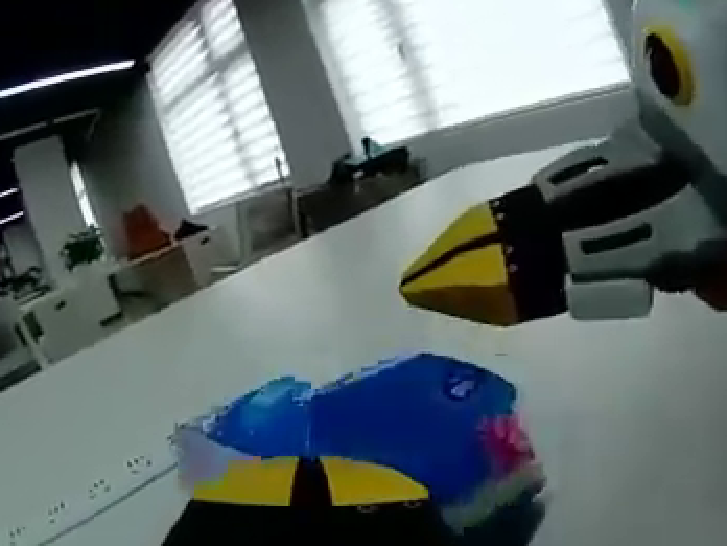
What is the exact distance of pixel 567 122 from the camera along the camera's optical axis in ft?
5.964

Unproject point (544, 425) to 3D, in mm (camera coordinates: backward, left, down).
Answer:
(-240, -110, 92)

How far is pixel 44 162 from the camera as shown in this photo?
158.38 inches

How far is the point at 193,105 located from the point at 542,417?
409.3 centimetres

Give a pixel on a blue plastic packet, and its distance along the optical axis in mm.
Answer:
(391, 421), 150 mm

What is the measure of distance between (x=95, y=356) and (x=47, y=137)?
16.343 ft

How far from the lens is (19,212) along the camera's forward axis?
13.000 ft

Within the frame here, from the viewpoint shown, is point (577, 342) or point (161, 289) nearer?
point (577, 342)

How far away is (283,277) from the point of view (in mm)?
866

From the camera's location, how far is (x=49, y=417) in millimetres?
450

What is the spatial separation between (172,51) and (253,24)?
1298 millimetres

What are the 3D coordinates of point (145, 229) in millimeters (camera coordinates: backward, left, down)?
(-3074, 1664, -325)

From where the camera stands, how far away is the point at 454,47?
2.053 meters

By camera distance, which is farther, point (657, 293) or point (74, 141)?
point (74, 141)

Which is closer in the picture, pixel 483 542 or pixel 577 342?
pixel 483 542

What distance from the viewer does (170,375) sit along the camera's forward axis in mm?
506

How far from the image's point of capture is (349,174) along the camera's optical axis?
240.8 cm

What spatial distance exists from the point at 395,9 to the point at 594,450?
8.196 feet
